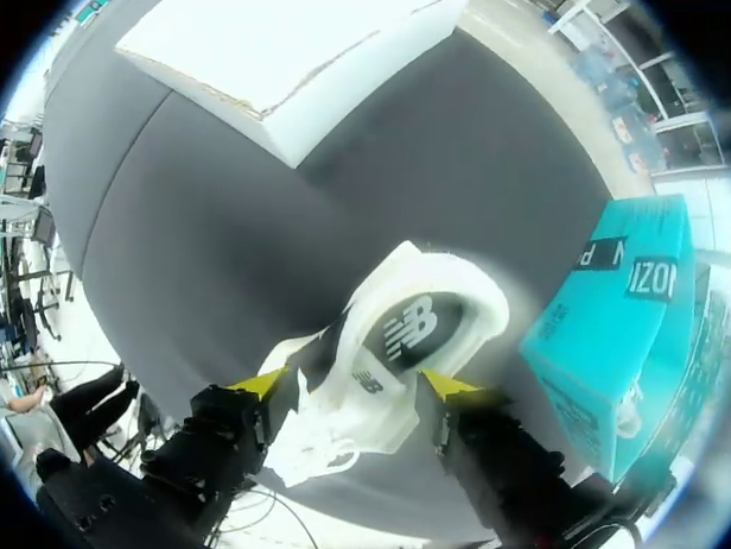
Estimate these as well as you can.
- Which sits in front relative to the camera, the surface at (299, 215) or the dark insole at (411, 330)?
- The dark insole at (411, 330).
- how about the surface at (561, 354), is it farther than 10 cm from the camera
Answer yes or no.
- Yes.
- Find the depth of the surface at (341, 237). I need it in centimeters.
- About 22.7 cm.
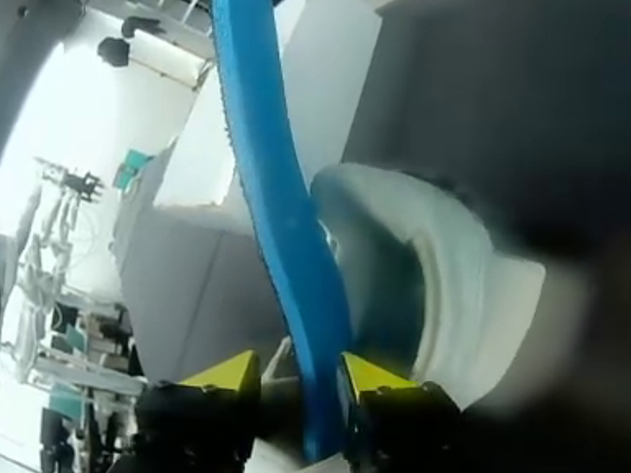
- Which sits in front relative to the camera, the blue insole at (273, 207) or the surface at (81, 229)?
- The blue insole at (273, 207).
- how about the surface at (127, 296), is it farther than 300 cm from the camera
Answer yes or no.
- No.
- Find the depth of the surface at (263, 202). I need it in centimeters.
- About 10.1 cm.
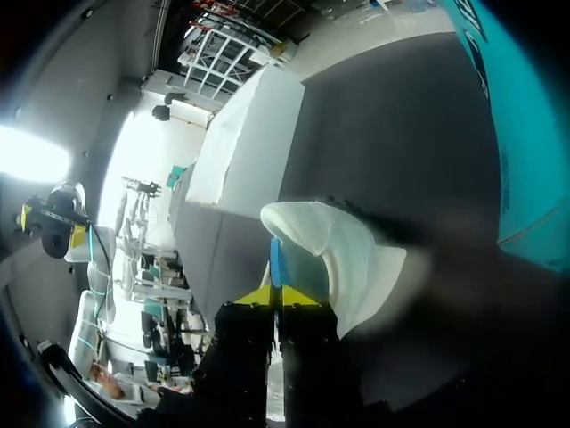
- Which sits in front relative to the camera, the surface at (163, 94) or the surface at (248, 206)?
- The surface at (248, 206).
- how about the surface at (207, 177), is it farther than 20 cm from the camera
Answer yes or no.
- Yes.
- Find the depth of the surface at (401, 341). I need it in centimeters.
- About 11.3 cm.
